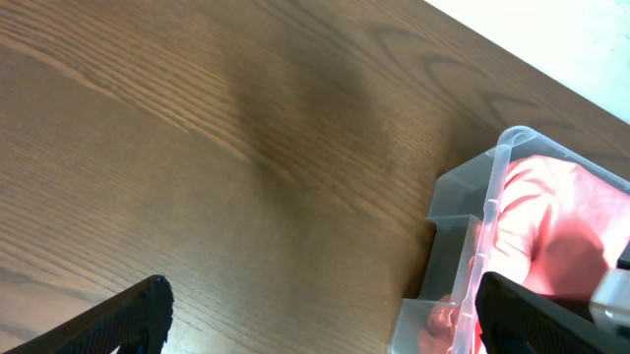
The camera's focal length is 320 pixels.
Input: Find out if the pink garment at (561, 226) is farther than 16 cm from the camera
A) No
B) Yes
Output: B) Yes
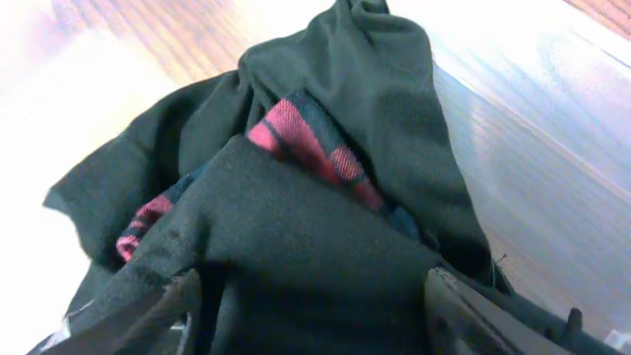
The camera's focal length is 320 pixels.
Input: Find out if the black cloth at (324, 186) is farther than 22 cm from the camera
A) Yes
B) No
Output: B) No
